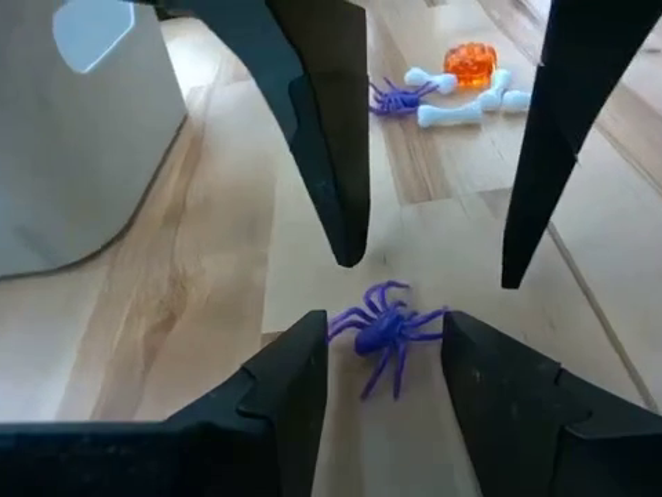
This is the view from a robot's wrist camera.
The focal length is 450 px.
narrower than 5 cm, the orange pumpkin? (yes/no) Yes.
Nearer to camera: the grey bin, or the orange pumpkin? The nearer one is the grey bin.
